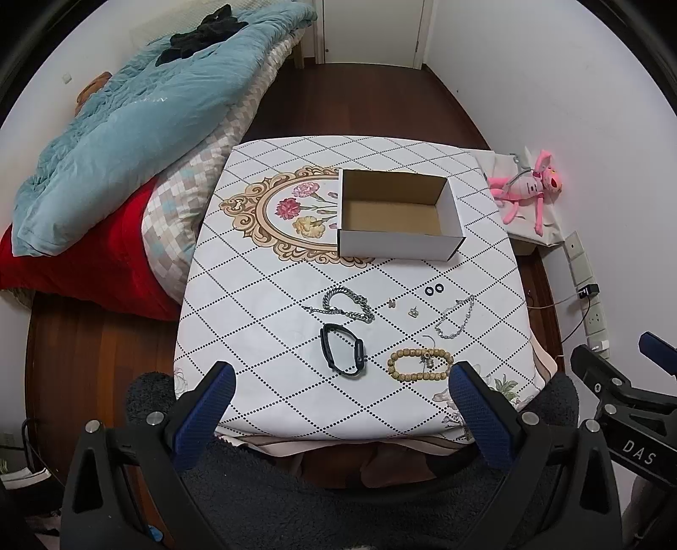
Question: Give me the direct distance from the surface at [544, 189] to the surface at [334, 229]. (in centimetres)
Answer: approx. 82.0 centimetres

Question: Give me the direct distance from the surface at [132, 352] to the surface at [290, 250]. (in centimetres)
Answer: approx. 82.1 centimetres

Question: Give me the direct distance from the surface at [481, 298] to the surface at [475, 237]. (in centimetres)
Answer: approx. 11.5 centimetres

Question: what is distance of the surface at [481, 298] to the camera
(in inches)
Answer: approx. 14.3 inches

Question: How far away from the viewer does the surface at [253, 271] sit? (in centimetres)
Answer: approx. 37.7 centimetres

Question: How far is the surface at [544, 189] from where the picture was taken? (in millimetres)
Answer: approx. 664 millimetres

